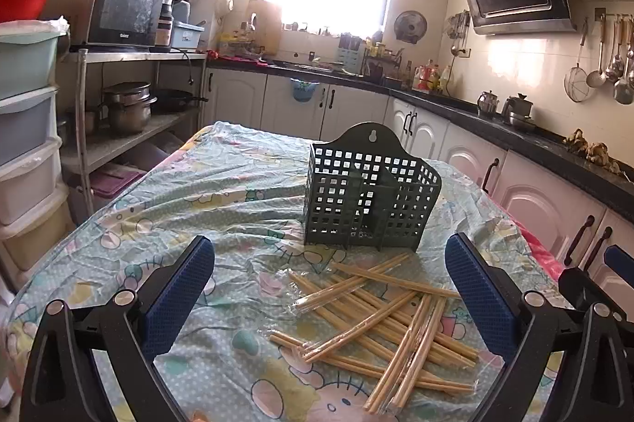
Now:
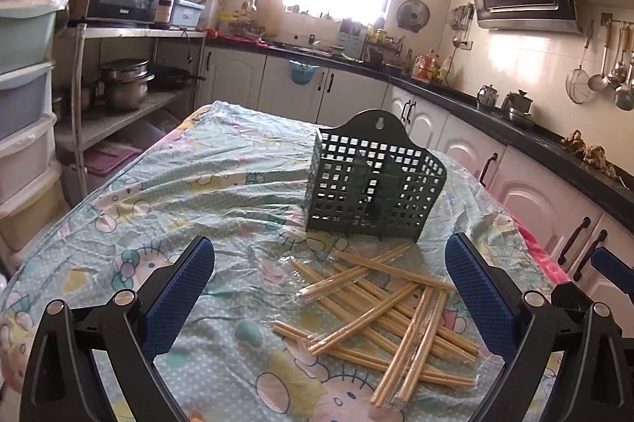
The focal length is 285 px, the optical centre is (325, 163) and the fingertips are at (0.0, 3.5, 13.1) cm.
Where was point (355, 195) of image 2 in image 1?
[350, 207]
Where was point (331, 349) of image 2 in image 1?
[326, 357]
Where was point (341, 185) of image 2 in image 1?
[337, 198]
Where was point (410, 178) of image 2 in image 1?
[406, 188]
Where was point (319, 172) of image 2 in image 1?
[315, 186]
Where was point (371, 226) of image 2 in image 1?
[368, 237]
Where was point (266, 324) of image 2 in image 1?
[263, 333]
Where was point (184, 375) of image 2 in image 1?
[182, 381]
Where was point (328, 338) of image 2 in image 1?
[323, 346]
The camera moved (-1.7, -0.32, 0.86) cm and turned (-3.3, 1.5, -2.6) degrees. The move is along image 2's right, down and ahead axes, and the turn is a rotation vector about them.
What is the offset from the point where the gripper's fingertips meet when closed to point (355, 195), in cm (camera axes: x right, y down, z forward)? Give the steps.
In image 1: (350, 207)
Lens distortion: small
Without the rotation = (350, 207) rotated by (3.3, -1.5, 2.6) degrees = (341, 191)
Shift in x = 341 - 355 = -14 px
Pixels from centre = 341 - 325 = 16 px
Depth = (focal length * move right - pixels from centre * move ahead) / shift = (285 * (-1.7) - 16 * 0.86) / (-14) = (-484.5 - 13.76) / (-14) = -498.26 / (-14) = 35.6 cm
Right of the camera = (x - centre x) * depth / focal length = (355 - 325) * 35.6 / 285 = 3.7 cm
Down from the camera = (y - centre y) * depth / focal length = (195 - 163) * 35.6 / 285 = 4.0 cm
From the fingertips = (right, down, depth) - fingertips = (3.7, 4.0, 35.6) - (0.0, 3.5, 13.1) = (3.7, 0.5, 22.5) cm
Between the fingers? no
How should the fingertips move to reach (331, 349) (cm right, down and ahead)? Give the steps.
In image 1: (326, 357)
Lens distortion: too large to triangulate
Depth: about 20.3 cm
Right of the camera: about 0.5 cm
Down from the camera: about 15.8 cm
From the fingertips = (right, down, depth) - fingertips = (0.5, 15.8, 20.3) - (0.0, 3.5, 13.1) = (0.5, 12.3, 7.2) cm
Between the fingers? no
